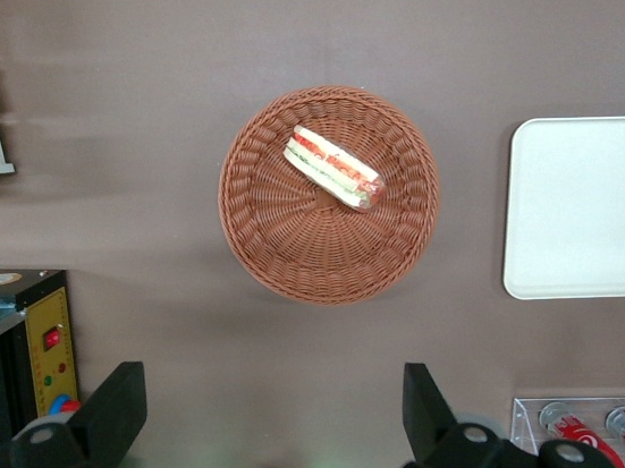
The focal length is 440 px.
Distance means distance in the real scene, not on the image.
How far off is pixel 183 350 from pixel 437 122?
51.4 cm

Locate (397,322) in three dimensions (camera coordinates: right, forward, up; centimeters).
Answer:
(13.1, 67.9, -13.6)

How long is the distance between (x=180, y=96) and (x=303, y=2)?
0.211 m

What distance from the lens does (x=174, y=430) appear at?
71.7 centimetres

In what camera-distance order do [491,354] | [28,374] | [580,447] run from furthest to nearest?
[491,354]
[28,374]
[580,447]

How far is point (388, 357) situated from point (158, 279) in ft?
1.231

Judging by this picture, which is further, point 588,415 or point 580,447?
point 588,415

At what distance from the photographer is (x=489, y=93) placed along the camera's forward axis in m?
0.611

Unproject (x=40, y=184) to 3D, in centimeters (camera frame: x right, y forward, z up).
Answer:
(-39.8, 63.7, 7.3)

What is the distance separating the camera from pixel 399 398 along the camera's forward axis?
2.313ft

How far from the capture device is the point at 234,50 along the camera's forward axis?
0.600m

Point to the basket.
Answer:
[273,246]

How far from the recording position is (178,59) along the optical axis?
602 millimetres

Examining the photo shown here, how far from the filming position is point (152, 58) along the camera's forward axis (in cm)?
60.2

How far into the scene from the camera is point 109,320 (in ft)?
2.228

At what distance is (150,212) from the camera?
64.5 cm

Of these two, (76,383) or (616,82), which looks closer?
(616,82)

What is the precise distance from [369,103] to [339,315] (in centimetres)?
31.6
